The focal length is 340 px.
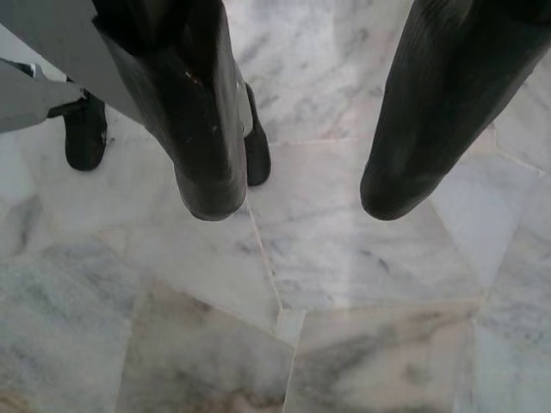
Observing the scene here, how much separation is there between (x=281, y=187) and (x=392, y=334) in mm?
344

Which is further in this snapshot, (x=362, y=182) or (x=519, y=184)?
(x=519, y=184)

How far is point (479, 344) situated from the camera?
0.631m

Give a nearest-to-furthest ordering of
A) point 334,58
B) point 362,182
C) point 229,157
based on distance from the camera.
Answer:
point 229,157
point 362,182
point 334,58

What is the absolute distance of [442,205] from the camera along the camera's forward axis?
2.056ft

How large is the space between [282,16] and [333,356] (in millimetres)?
637

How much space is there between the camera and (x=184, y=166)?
70 millimetres

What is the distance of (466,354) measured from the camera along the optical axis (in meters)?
0.631

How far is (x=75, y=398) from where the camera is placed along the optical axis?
2.081 ft

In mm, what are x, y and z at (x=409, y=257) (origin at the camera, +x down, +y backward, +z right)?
(88, -628, 246)

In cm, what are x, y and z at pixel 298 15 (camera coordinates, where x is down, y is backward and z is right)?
(-35.9, -61.6, 3.9)

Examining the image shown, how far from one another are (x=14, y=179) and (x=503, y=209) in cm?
91.6

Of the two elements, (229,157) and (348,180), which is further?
(348,180)

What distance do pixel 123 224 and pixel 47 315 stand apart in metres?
0.226

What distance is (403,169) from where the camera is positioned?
79 mm

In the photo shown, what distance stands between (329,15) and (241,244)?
17.78 inches

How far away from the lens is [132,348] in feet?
2.072

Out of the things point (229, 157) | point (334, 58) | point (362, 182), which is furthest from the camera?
point (334, 58)

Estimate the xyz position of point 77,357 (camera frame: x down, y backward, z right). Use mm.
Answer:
(278, -633, -378)

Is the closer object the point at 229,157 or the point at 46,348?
the point at 229,157

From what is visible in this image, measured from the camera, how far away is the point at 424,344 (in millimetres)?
631

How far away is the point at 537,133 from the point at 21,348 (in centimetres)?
105.2

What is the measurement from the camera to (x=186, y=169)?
0.071 m
